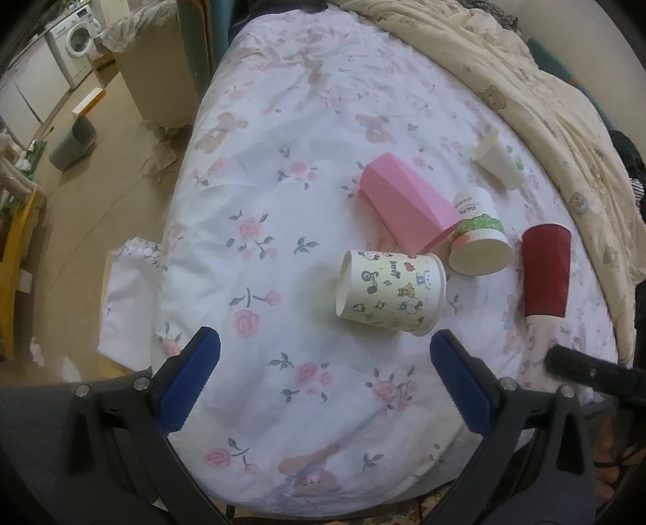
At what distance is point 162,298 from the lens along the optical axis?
176 mm

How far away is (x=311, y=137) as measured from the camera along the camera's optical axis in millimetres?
267

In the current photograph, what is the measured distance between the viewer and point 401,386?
0.196 metres

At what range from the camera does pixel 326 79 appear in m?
0.301

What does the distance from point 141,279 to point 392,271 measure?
1.880 ft

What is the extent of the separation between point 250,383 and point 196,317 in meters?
0.065

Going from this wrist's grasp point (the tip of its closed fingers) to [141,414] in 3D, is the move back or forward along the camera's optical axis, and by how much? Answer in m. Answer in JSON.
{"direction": "back", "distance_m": 0.083}

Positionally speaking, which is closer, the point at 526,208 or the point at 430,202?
the point at 430,202

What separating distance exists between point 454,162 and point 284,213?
25.5 centimetres

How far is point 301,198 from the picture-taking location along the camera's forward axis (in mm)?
240

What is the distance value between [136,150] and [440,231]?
1135 mm

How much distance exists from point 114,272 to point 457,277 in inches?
28.35

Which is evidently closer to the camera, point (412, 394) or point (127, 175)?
point (412, 394)

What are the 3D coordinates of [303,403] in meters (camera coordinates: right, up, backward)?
(-0.016, -0.114, -0.173)

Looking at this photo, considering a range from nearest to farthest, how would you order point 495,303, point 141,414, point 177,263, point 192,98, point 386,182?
point 141,414 → point 177,263 → point 386,182 → point 495,303 → point 192,98

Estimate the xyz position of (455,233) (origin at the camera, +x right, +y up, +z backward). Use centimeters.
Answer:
(13.5, 2.7, -23.2)

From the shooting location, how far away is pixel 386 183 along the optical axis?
0.214 meters

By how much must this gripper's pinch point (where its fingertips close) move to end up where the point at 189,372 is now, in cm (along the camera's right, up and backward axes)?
(-5.1, -0.8, 5.3)

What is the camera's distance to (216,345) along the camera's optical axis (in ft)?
0.341

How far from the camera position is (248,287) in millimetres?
191

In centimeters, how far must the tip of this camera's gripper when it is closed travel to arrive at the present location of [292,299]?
7.5

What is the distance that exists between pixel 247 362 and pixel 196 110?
0.814 m

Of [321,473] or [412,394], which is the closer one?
[321,473]

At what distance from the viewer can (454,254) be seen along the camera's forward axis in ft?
0.738

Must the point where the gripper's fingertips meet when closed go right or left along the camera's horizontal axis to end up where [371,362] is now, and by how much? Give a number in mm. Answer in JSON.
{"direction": "right", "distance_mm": 41}

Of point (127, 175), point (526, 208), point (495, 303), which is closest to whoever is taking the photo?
point (495, 303)

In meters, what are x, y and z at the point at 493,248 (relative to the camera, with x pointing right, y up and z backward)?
(0.164, 0.010, -0.202)
